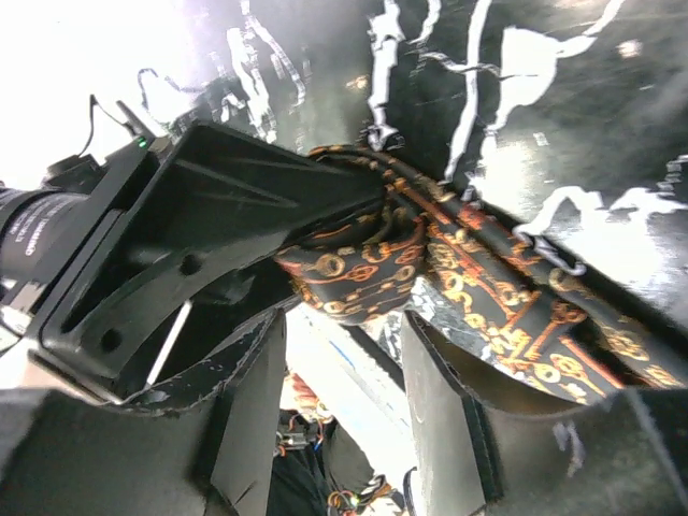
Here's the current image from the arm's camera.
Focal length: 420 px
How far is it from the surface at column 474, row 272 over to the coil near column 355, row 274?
Best guess: 0.044 metres.
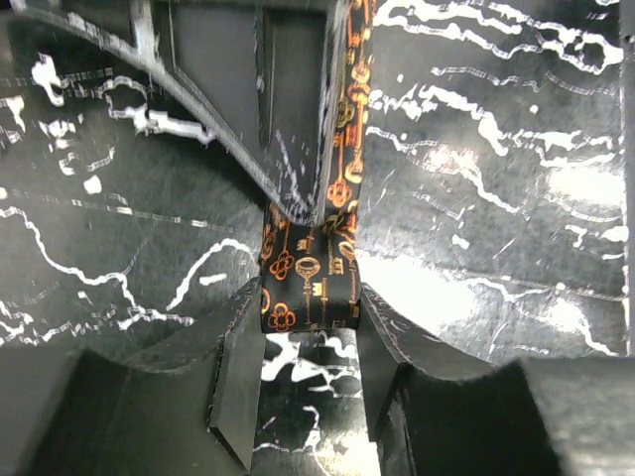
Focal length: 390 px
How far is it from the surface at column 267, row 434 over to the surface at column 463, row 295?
Best guess: 0.105 metres.
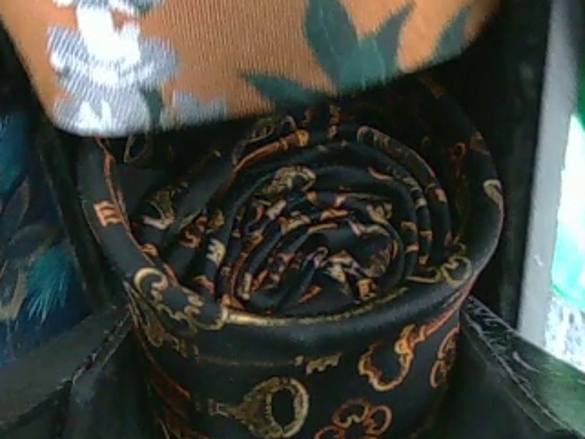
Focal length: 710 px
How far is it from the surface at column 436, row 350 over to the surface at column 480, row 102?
Best guess: 0.043 metres.
